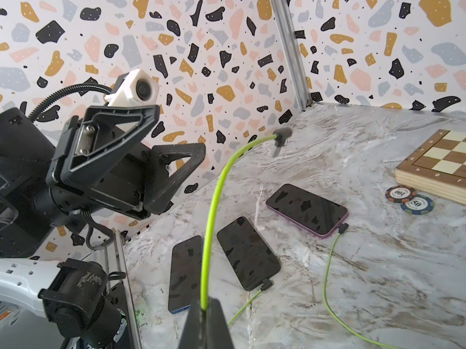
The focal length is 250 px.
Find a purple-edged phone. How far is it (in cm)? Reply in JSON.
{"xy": [314, 212], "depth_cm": 45.3}
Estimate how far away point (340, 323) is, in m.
0.31
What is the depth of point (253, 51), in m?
0.76
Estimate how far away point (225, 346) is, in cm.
7.0
